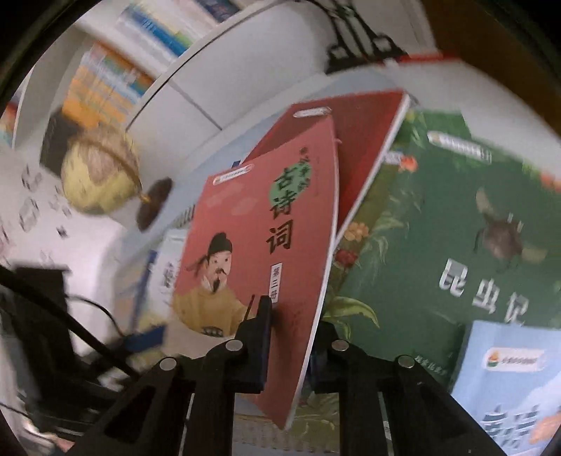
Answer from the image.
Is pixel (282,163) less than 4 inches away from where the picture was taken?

No

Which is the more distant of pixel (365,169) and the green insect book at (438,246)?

pixel (365,169)

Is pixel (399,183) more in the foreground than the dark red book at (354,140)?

Yes

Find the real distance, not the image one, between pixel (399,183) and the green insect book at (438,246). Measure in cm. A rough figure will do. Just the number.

5

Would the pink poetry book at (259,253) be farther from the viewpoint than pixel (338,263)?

Yes

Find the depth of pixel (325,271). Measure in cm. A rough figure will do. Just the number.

11

